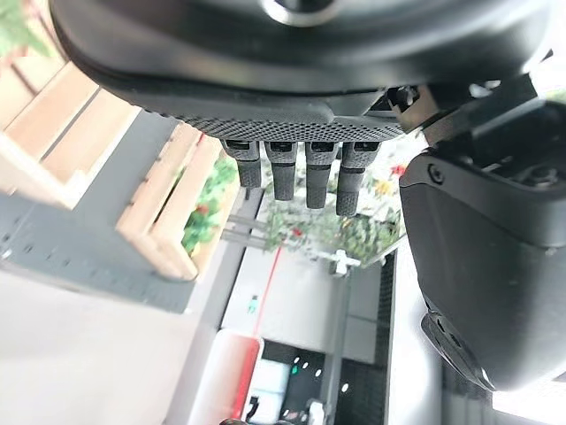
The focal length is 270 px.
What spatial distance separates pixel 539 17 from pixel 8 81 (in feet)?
1.486

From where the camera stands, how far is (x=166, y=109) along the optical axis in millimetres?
62

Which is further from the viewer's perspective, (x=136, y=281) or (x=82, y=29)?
(x=136, y=281)

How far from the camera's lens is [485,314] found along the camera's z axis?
0.069 m

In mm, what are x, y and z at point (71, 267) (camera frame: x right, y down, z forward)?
(-371, 75, 440)

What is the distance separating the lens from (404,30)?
43 millimetres

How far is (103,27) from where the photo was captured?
46 millimetres

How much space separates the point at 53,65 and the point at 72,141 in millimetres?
113

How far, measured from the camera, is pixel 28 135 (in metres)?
0.315

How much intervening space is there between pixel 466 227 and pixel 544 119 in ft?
0.083

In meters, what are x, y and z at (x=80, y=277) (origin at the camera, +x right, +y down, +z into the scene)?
(-0.375, 0.096, 0.463)

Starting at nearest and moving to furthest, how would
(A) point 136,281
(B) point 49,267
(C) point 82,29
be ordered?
1. (C) point 82,29
2. (B) point 49,267
3. (A) point 136,281

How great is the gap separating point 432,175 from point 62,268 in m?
0.544

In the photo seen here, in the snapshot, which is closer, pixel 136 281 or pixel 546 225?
pixel 546 225

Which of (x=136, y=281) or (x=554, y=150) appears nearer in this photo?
(x=554, y=150)

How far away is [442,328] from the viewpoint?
0.087 metres

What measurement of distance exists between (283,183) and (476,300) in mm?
129

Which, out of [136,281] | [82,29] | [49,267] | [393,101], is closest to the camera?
[82,29]

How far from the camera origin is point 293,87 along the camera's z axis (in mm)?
54

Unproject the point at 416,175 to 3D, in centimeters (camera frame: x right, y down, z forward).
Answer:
(3.1, -1.2, 7.1)

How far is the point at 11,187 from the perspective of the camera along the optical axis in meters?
0.280

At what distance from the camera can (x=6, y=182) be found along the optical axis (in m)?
0.275

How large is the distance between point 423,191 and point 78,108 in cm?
44.0
